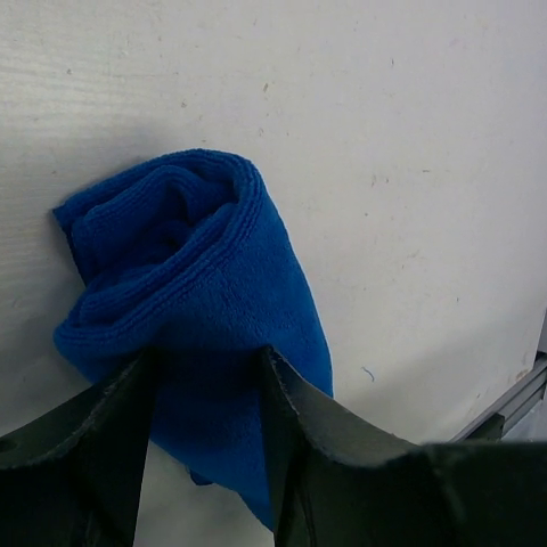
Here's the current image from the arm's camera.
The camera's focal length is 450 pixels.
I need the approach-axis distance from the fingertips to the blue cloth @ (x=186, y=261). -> about 10mm
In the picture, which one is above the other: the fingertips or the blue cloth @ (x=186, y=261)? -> the blue cloth @ (x=186, y=261)
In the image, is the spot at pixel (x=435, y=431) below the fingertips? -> yes
